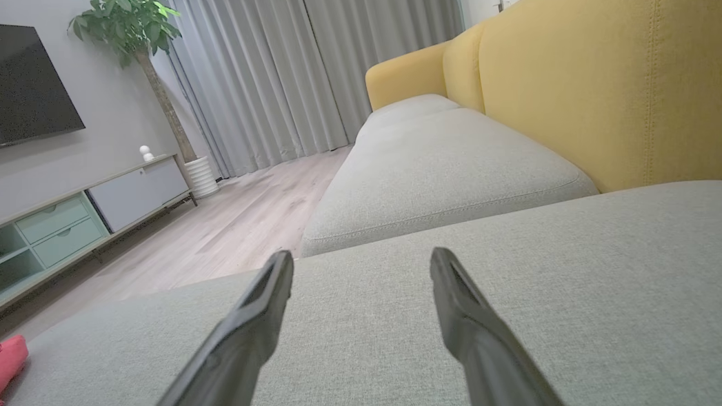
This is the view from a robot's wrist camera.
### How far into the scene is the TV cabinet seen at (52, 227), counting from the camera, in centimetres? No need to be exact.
183 cm

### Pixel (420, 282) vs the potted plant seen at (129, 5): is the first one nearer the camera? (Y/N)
Y

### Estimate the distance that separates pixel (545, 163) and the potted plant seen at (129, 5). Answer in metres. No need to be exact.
3.29 m

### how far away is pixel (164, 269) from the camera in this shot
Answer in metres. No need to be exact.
1.72 m

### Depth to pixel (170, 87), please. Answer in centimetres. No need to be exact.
359 cm

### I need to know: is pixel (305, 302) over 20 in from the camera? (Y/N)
N

